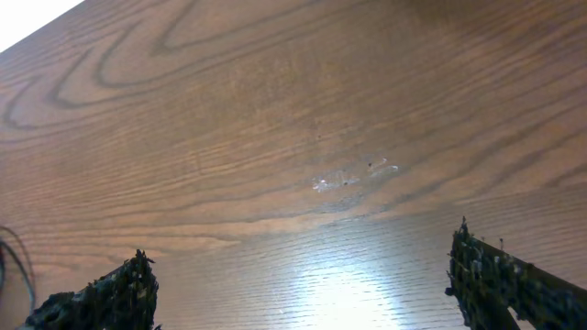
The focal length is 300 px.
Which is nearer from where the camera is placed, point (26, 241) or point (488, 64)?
point (488, 64)

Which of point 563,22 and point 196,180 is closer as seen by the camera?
point 563,22

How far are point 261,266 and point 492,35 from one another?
30.3 cm

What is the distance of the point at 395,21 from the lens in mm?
263

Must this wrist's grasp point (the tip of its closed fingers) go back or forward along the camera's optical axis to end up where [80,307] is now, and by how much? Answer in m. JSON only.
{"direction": "back", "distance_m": 0.029}

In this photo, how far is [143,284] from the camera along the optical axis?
91 mm

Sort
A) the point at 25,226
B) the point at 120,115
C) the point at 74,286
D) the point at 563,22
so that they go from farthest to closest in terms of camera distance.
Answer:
the point at 25,226, the point at 74,286, the point at 120,115, the point at 563,22

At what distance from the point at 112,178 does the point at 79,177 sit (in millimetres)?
63

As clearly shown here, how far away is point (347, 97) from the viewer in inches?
11.08

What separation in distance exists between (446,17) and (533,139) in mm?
122

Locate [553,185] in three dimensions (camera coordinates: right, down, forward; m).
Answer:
(0.207, 0.017, 0.232)

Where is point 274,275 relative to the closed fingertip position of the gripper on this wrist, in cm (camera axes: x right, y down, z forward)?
(-1.7, 8.5, 22.3)

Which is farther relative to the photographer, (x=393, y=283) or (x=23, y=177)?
(x=23, y=177)

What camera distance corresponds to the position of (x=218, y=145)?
33.1 cm

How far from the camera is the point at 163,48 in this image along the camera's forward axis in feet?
1.145

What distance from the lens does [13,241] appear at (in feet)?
1.539

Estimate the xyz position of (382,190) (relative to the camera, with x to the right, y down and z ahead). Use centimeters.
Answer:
(8.5, 2.5, 27.5)

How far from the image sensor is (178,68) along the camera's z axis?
34.3 centimetres

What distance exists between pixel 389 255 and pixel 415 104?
0.460 feet

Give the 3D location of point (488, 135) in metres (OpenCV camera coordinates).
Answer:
(0.164, -0.024, 0.245)

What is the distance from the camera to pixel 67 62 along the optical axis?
40.5cm

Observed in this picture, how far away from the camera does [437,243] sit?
0.262 metres

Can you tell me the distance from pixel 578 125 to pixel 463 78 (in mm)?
88

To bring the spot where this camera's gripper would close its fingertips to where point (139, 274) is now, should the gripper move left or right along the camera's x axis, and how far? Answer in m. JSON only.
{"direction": "left", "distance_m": 0.045}

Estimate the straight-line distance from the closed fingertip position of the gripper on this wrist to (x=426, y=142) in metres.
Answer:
0.211

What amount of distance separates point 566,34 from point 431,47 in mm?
93

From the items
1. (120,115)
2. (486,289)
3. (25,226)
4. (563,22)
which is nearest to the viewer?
(486,289)
